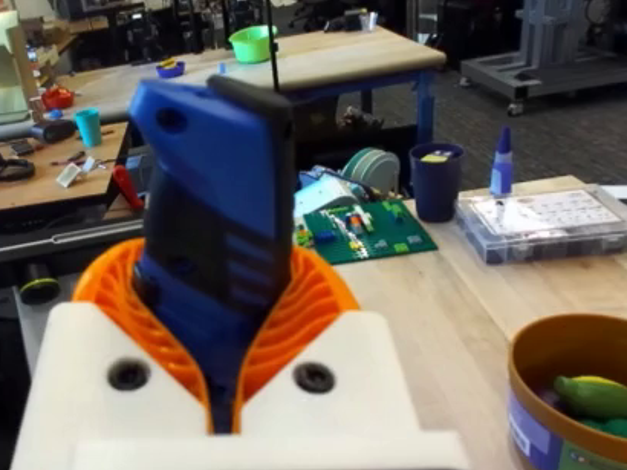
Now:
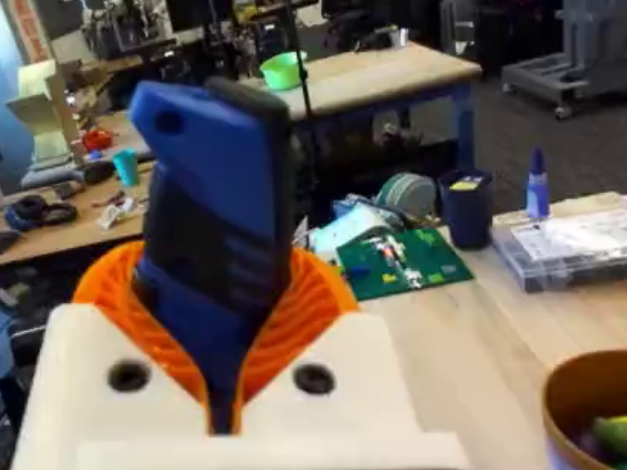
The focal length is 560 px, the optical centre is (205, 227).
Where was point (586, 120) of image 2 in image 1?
[535, 118]
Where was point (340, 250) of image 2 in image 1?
[307, 217]
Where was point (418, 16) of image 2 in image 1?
[384, 4]
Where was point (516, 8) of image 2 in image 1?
[478, 5]
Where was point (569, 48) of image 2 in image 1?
[525, 47]
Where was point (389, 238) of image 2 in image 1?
[356, 207]
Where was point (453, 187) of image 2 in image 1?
[424, 159]
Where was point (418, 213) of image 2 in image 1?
[382, 188]
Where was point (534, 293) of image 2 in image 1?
[494, 264]
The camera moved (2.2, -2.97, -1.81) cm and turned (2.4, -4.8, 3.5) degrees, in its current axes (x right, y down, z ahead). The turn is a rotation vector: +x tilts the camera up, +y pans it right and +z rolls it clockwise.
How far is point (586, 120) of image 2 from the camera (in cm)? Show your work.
In image 1: (535, 118)
Lens distortion: small
Without the rotation = (535, 118) rotated by (-2.4, 4.8, -3.5) degrees = (591, 115)
Disparity in x = 591 - 586 = 5 px, too small to triangulate
Estimated depth ≈ 322.5 cm
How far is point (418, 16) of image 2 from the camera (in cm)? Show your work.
In image 1: (384, 4)
Lens distortion: small
Without the rotation = (384, 4) rotated by (-2.4, 4.8, -3.5) degrees = (420, 13)
Disparity in y = 13 - 16 = -3 px, too small to triangulate
Estimated depth ≈ 516.8 cm
